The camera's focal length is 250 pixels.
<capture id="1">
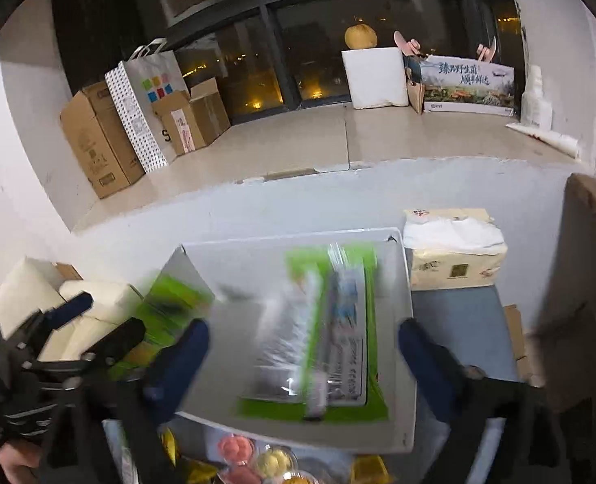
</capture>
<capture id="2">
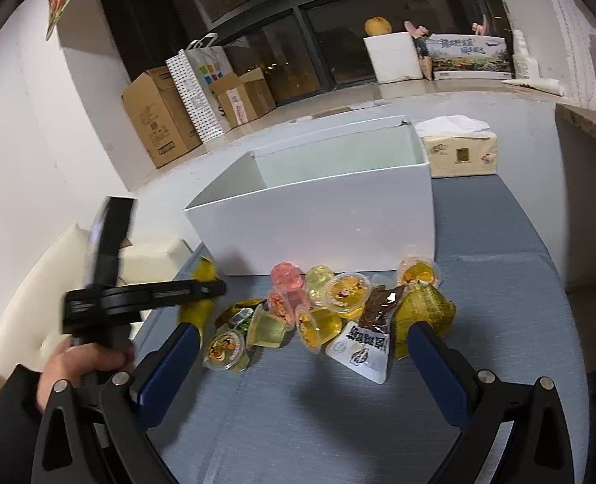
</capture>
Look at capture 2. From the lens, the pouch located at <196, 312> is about 8.2 inches away.
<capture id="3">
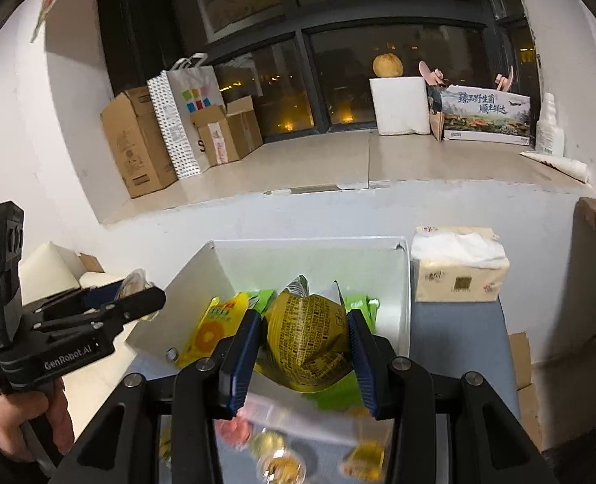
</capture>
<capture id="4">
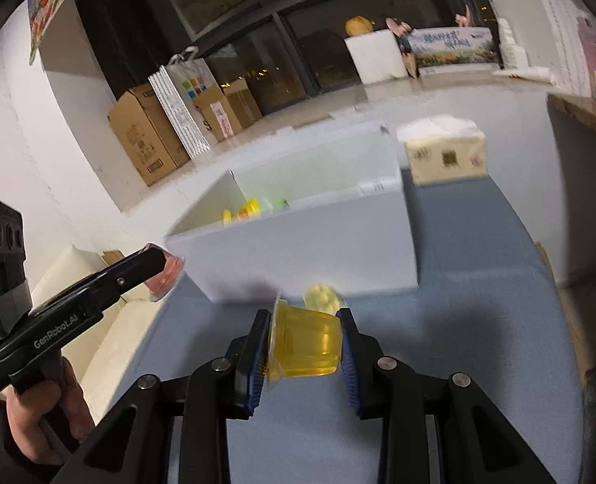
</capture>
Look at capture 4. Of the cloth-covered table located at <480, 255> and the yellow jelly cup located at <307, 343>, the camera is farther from the cloth-covered table.
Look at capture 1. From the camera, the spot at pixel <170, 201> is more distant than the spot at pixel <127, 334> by 13.2 inches.
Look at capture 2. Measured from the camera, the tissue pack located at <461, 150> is 12.7 inches away.
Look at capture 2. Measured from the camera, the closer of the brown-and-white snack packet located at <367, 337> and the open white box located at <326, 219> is the brown-and-white snack packet.
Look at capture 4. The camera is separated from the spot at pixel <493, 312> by 6.7 inches.
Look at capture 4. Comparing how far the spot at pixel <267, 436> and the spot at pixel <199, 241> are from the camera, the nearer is the spot at pixel <267, 436>.
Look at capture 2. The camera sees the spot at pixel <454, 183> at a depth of 13.6 inches.
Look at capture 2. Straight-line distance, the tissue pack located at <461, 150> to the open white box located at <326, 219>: 11.0 inches.
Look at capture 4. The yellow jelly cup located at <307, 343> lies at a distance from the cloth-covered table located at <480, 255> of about 9.2 inches.
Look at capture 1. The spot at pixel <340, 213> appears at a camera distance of 16.5 inches.
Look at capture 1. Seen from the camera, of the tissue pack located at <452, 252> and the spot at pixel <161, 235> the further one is the spot at pixel <161, 235>.
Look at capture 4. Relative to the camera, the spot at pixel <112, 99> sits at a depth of 29.3 inches.
